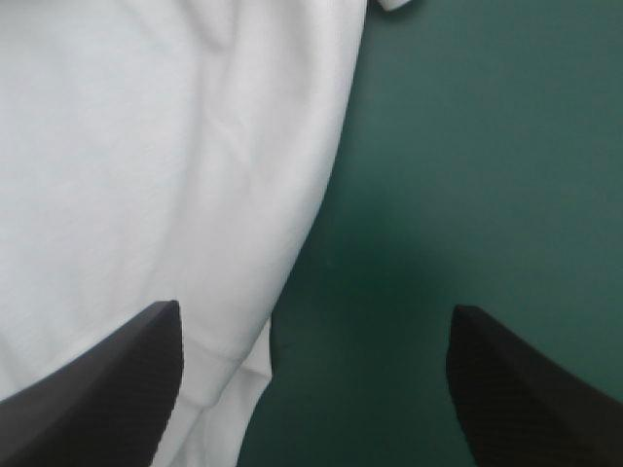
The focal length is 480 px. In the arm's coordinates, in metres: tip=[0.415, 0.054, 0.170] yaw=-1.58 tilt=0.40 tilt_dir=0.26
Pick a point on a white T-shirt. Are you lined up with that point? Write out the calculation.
White T-shirt: pixel (169, 126)
Where the gripper would land: (334, 291)
Gap right in the picture ≈ -0.073 m
Gap up in the picture ≈ 0.068 m
Picture right, in the arm's axes = (cos(yaw), sin(yaw)) = (cos(-1.58), sin(-1.58)) = (-0.009, -1.000)
Picture up, in the arm's axes = (-sin(yaw), cos(yaw)) = (1.000, -0.009)
Move = gap right × picture right + gap up × picture up = -0.073 × (-0.009, -1.000) + 0.068 × (1.000, -0.009) = (0.069, 0.072) m
Target = tip + move = (0.415, 0.054) + (0.069, 0.072) = (0.484, 0.126) m
Distance to move = √(0.069² + 0.072²) = 0.100 m
Lined up (within 0.02 m)? 0.100 ≥ 0.02, so no
